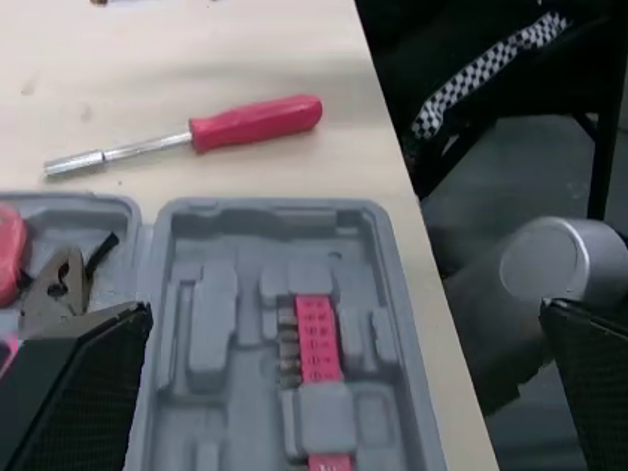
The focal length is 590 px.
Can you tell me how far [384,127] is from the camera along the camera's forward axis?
398 millimetres

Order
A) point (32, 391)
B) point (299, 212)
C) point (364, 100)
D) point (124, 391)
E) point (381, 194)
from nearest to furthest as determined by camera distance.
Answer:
point (32, 391) < point (124, 391) < point (299, 212) < point (381, 194) < point (364, 100)

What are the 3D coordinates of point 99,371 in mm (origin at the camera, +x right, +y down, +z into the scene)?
(-28, 18, 77)

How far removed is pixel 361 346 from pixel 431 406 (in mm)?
38

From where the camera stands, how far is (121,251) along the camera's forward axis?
28.9 centimetres

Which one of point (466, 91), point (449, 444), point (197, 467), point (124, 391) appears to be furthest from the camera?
point (466, 91)

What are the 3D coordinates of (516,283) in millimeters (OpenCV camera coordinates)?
(139, 33, 406)

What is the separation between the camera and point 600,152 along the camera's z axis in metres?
1.058

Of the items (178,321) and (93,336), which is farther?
(178,321)

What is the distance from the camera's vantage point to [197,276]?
0.275 meters

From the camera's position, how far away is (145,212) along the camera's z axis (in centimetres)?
32.7

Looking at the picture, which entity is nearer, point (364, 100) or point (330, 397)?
point (330, 397)

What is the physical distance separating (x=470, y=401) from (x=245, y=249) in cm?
12.8

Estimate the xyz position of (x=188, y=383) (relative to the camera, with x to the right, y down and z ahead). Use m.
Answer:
(-0.050, 0.060, 0.234)

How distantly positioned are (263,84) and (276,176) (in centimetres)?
10.0

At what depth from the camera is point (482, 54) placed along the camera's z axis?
0.901m

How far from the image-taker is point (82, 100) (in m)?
0.399

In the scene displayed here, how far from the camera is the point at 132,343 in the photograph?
9.3 cm

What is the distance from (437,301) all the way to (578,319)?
8.13 inches

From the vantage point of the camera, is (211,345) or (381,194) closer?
(211,345)

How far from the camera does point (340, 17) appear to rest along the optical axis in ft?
1.648

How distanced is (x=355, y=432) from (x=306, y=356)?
3.9cm
